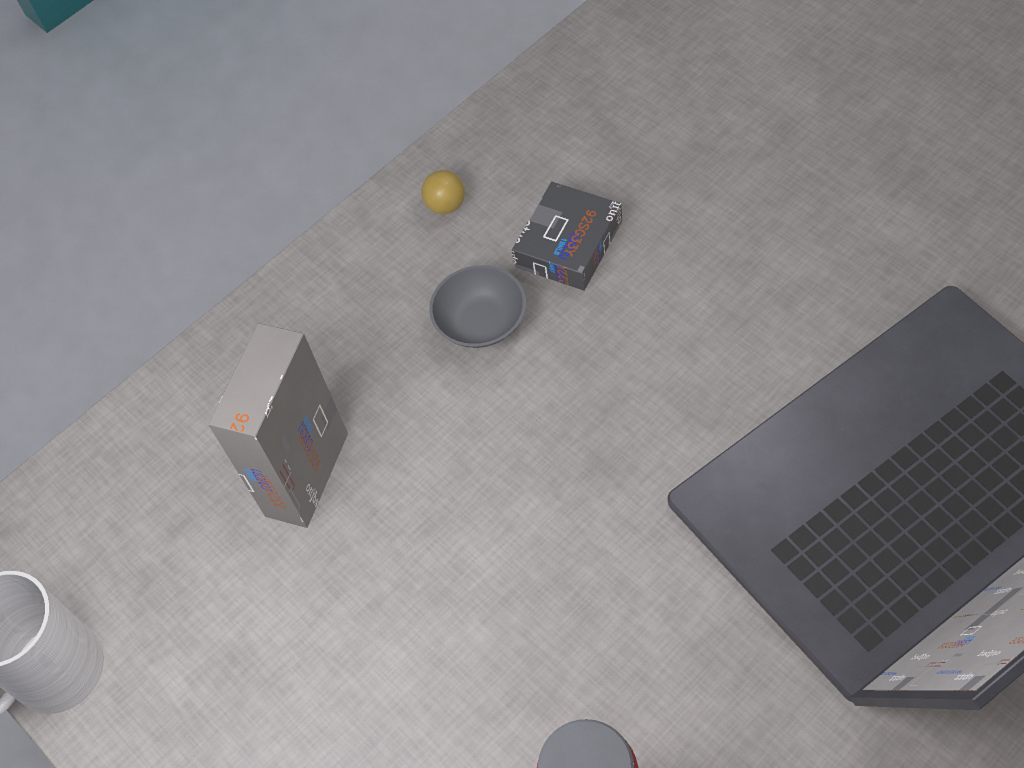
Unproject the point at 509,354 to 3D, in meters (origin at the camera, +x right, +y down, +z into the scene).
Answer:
(-0.002, -0.027, 1.243)

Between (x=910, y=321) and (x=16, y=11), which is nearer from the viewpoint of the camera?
(x=910, y=321)

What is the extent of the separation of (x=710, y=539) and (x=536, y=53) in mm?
587

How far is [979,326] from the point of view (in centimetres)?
119.1

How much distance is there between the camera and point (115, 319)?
85.62 inches

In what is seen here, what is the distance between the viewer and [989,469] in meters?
1.120

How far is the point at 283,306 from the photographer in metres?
1.299

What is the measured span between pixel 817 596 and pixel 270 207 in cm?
142.0

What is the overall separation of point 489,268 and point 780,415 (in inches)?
11.82

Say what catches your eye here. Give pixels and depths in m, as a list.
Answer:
- bowl (477,306): 1.269 m
- box (280,425): 1.072 m

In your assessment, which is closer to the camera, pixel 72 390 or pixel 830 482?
pixel 830 482

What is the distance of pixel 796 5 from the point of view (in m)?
1.426

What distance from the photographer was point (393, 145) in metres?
2.299

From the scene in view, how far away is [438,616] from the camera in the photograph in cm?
112.0

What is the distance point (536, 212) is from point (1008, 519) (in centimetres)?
50.2

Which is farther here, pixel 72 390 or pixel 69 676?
pixel 72 390

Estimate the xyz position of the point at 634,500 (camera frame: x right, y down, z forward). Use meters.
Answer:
(0.104, 0.099, 1.155)

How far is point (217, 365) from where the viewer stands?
1.272 m
